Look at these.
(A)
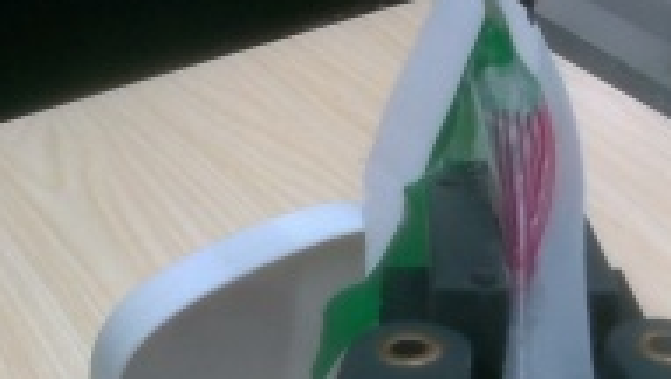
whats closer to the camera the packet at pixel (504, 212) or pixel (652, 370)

Pixel (652, 370).

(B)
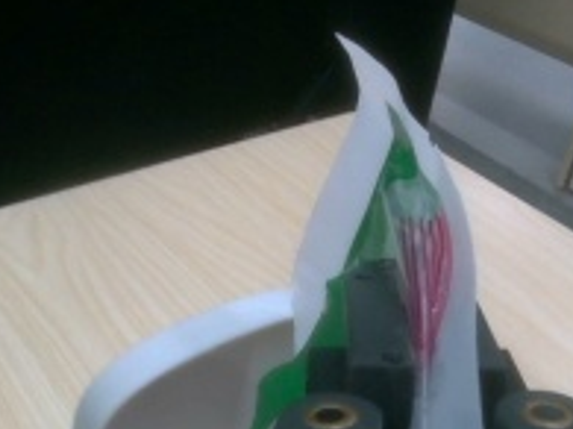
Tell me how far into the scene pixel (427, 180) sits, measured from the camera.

About 0.101 m.

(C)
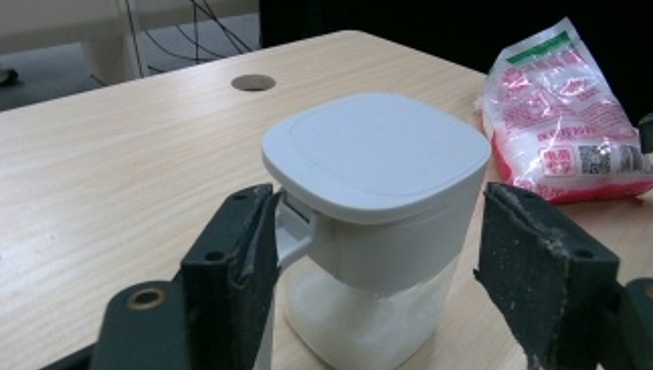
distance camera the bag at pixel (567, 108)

About 0.339 m.

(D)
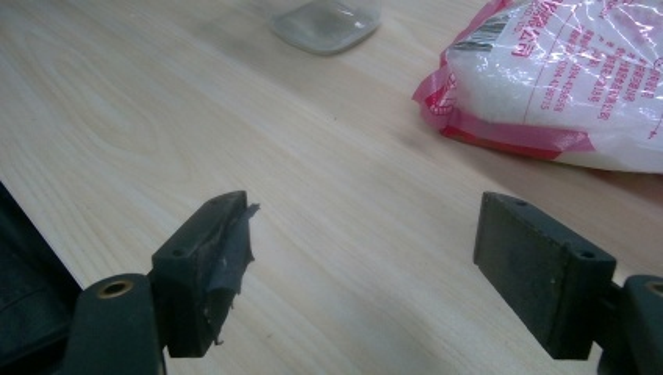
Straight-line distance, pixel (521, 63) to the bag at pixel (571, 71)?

About 0.020 m.

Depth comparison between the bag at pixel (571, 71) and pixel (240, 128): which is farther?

Pixel (240, 128).

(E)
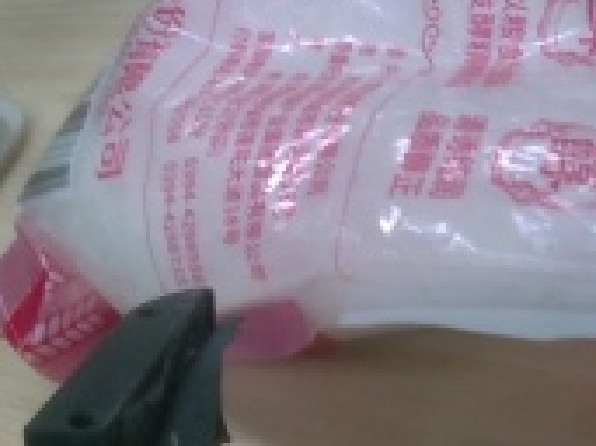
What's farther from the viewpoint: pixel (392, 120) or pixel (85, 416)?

Pixel (392, 120).

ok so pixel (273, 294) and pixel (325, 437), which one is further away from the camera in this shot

Pixel (325, 437).

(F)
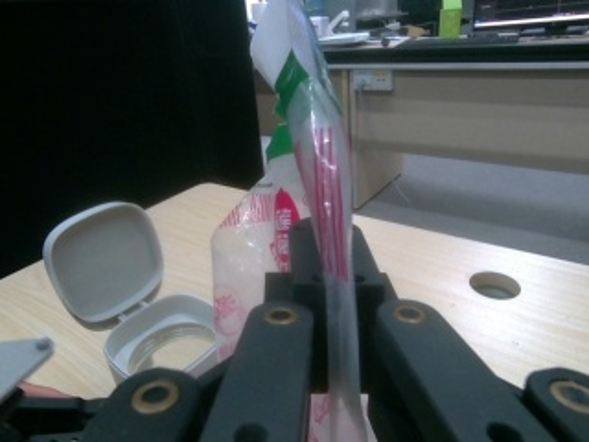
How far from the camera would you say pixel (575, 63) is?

About 1.308 m.

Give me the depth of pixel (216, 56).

About 1.366 m.

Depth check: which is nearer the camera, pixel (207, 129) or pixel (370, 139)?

Pixel (207, 129).

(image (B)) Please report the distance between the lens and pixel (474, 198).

About 0.525 m.

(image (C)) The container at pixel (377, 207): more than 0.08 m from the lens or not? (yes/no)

Yes.

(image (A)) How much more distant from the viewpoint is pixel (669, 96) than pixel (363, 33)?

About 1.226 m.

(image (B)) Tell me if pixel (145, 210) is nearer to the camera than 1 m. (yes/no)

Yes.

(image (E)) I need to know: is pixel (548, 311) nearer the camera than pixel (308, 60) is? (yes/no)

Yes.

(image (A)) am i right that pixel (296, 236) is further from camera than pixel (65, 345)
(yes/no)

No.

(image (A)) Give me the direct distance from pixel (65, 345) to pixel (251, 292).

About 0.236 m.

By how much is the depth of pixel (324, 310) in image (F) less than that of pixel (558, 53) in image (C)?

0.320 m.

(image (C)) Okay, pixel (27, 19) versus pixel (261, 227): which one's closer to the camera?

Pixel (261, 227).

